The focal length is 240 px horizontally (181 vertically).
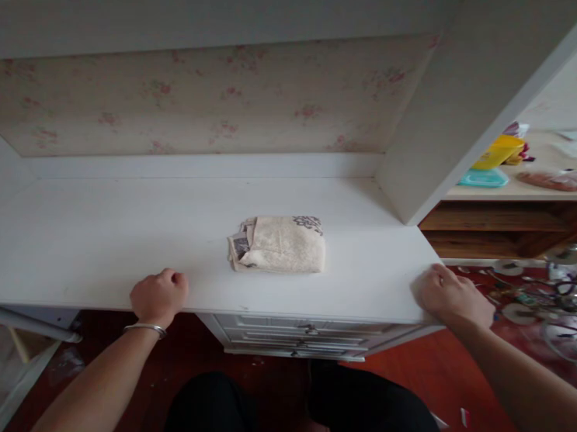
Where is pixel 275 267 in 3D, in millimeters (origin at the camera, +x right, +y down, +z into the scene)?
(-26, 130, 445)

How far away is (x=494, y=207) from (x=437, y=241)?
36.8cm

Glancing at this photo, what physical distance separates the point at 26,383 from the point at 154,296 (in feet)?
4.011

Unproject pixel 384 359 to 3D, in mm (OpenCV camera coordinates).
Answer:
(407, 821, 1044)

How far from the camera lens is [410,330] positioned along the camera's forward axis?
0.504 meters

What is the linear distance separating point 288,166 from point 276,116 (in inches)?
7.36

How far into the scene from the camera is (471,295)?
0.432 meters

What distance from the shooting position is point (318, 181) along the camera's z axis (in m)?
0.818

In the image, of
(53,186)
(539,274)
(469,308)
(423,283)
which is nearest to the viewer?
(469,308)

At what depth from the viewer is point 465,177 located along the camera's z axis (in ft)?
3.376

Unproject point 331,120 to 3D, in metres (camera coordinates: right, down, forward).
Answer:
(0.105, -0.334, 0.714)

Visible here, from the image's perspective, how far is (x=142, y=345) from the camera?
0.275 m

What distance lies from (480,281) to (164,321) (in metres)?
1.704

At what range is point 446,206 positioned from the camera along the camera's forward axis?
116.9cm

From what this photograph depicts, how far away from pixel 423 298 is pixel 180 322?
91.3 cm

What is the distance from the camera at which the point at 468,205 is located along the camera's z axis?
1.222 meters

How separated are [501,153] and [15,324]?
2.035 metres

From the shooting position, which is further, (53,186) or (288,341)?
(53,186)

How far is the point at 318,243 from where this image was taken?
0.516 metres

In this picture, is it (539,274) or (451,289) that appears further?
(539,274)

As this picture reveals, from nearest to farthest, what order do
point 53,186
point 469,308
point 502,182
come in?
point 469,308 < point 53,186 < point 502,182

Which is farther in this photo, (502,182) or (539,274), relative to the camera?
(539,274)

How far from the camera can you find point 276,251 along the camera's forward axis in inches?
18.64
